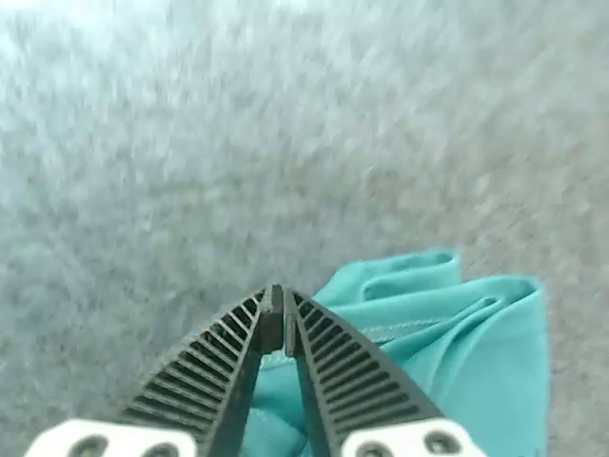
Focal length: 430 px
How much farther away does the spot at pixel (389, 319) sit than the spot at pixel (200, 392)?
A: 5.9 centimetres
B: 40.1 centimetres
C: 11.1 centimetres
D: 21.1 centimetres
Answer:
A
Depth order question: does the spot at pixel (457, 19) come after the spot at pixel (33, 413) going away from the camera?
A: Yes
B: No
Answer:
A
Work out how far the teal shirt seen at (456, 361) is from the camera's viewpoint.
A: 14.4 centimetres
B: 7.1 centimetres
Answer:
A
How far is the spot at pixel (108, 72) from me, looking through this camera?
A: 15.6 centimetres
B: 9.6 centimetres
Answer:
A
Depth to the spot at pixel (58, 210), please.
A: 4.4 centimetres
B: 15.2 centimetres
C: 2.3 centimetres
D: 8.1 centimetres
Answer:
B
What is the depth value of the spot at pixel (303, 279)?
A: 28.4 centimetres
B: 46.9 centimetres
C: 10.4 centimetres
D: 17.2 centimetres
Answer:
D
